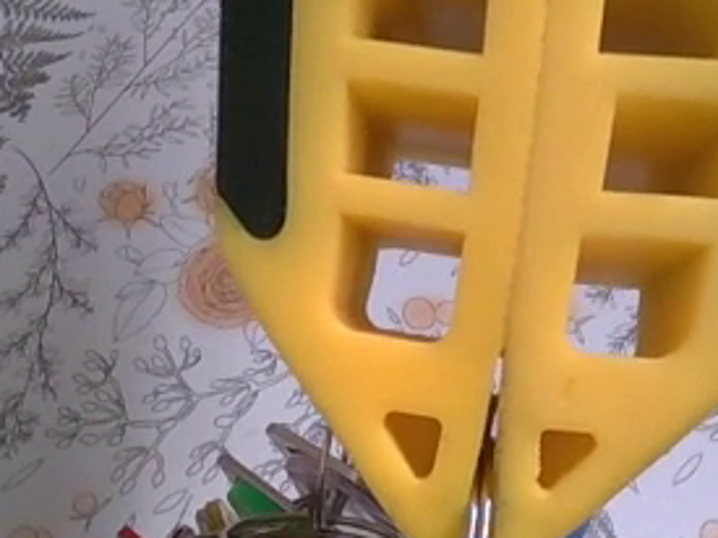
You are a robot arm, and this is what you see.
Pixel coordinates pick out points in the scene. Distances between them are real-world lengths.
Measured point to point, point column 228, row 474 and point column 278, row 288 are 22.5 centimeters apart.
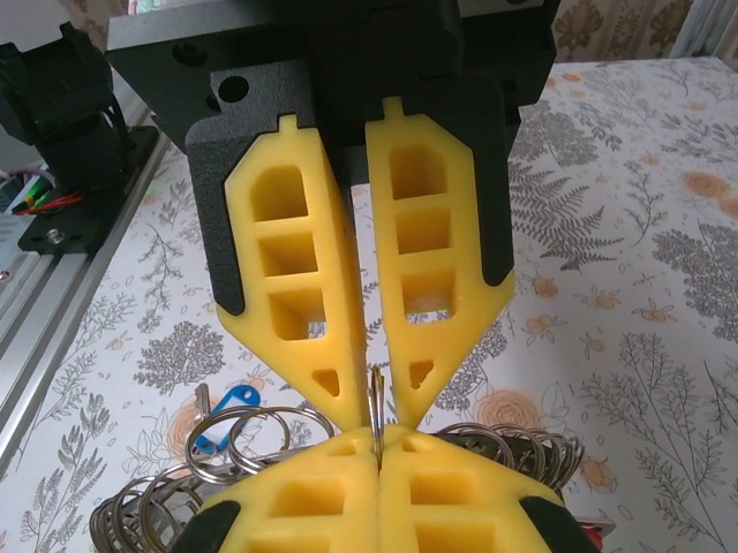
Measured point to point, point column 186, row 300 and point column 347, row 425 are 29.6 centimeters apart.
